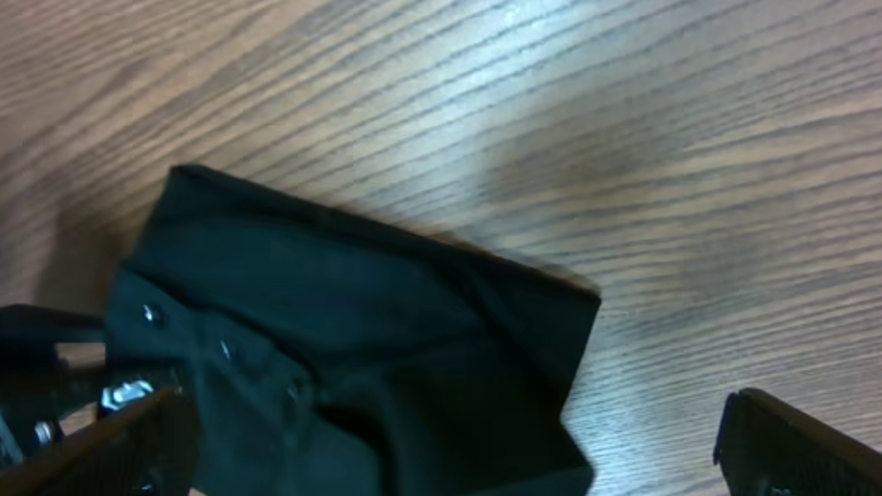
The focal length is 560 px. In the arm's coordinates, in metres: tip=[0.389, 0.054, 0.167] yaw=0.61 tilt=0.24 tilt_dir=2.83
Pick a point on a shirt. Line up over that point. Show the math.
Shirt: at (359, 334)
Spot straight below the gripper: (514, 200)
Error right in the picture ≈ -0.076 m
Error up in the picture ≈ -0.072 m
Picture right, in the arm's axes = (cos(yaw), sin(yaw)) = (cos(0.61), sin(0.61)) = (0.820, 0.573)
Picture up, in the arm's axes = (-sin(yaw), cos(yaw)) = (-0.573, 0.820)
Move = error right × picture right + error up × picture up = -0.076 × (0.820, 0.573) + (-0.072) × (-0.573, 0.820) = (-0.021, -0.103) m
New position = tip + move = (0.389, 0.054) + (-0.021, -0.103) = (0.368, -0.049) m
Distance to move = √((-0.021)² + (-0.103)²) = 0.105 m
Lined up already (within 0.02 m)? 0.105 ≥ 0.02, so no
